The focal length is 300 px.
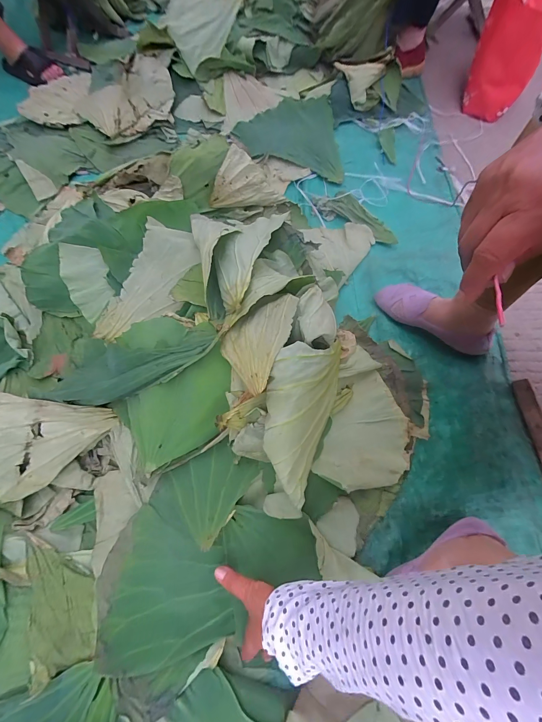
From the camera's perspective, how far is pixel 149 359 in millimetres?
576

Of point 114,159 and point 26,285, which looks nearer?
point 26,285

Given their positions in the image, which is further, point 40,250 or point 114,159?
point 114,159

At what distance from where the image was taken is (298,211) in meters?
0.814

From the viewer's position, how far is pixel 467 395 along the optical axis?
2.081ft

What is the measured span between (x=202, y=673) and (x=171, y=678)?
4.8cm

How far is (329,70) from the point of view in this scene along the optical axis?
3.313 feet

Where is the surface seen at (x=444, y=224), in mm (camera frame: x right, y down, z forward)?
(456, -359, 799)

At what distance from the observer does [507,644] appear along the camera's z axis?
167mm

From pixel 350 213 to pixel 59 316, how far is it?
30.37 inches

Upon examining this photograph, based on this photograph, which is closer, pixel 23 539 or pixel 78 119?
pixel 23 539

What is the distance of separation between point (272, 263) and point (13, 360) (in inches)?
23.72

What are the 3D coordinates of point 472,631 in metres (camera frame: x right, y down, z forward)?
(0.122, 0.164, 0.184)

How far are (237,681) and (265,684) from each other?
0.147 ft

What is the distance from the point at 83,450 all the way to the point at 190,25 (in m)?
1.408

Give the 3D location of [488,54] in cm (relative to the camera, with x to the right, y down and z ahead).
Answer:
(61.6, -87.1, 86.4)

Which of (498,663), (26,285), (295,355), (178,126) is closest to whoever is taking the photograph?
(498,663)

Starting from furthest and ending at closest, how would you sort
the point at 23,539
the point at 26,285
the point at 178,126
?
the point at 178,126, the point at 26,285, the point at 23,539

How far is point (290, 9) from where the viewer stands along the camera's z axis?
40.80 inches

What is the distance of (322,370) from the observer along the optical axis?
46.9 centimetres

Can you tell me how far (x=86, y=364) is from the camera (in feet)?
2.220

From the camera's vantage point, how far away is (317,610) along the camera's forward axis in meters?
0.310

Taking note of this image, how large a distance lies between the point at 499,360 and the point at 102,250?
3.045 ft
